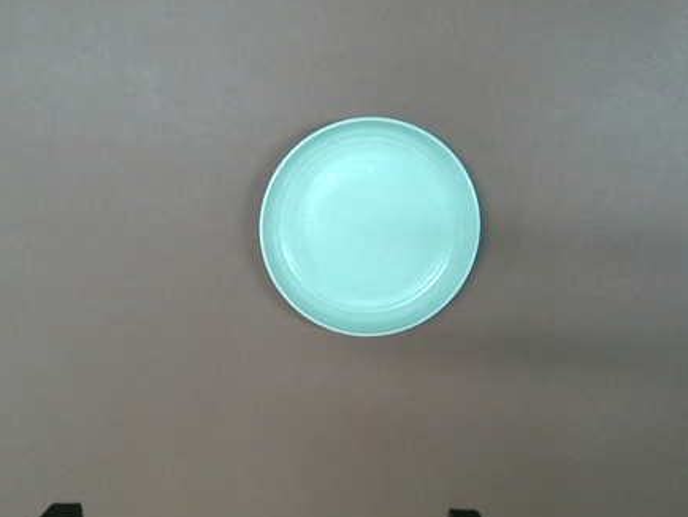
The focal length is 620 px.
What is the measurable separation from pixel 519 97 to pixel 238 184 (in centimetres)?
26.6

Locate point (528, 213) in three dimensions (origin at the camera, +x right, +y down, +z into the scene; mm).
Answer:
(172, -41, 590)

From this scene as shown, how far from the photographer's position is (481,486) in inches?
25.27

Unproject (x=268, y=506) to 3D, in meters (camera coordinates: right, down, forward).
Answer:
(-0.082, 0.269, 0.642)

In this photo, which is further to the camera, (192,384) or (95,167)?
(192,384)

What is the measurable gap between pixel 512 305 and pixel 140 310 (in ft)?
1.203

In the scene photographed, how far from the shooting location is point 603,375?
621 millimetres

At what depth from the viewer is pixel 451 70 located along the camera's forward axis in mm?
565

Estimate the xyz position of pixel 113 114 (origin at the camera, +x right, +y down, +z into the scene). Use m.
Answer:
(-0.213, -0.132, 0.565)

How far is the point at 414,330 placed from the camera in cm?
60.9

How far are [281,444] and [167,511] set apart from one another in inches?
5.97

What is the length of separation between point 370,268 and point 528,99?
20.7cm

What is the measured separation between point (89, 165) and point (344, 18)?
0.270 meters

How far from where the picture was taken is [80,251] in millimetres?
588

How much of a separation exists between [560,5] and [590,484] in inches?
18.47

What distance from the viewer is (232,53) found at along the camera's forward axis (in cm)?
55.9

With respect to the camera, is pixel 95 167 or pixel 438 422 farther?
pixel 438 422

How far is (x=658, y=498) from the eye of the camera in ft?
2.129

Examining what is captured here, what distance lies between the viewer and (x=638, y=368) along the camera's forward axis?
62.1 centimetres

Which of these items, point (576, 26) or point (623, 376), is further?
point (623, 376)

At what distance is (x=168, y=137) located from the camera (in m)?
0.570
